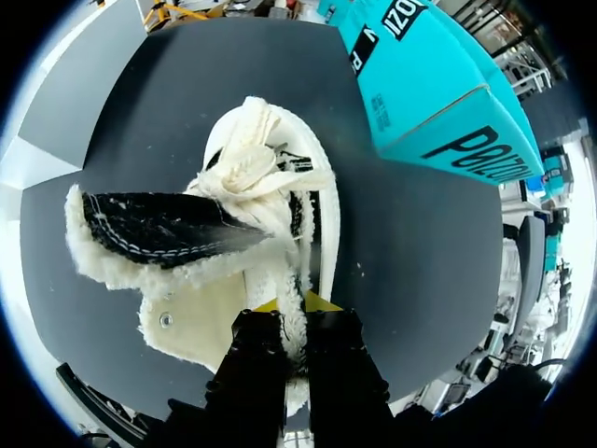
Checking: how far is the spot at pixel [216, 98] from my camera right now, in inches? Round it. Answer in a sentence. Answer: The spot at pixel [216, 98] appears at a camera distance of 7 in.
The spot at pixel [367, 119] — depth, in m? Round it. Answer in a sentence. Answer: The distance from the camera to the spot at pixel [367, 119] is 0.21 m.
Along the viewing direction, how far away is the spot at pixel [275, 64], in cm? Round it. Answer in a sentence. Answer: In camera coordinates, the spot at pixel [275, 64] has a depth of 20 cm.
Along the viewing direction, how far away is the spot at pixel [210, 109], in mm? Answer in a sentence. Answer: From the viewpoint of this photo, the spot at pixel [210, 109] is 176 mm away.
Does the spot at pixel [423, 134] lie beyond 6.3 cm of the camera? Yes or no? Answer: Yes.
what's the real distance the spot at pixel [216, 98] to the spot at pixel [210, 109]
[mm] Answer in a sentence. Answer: The segment joining the spot at pixel [216, 98] and the spot at pixel [210, 109] has a length of 17 mm.
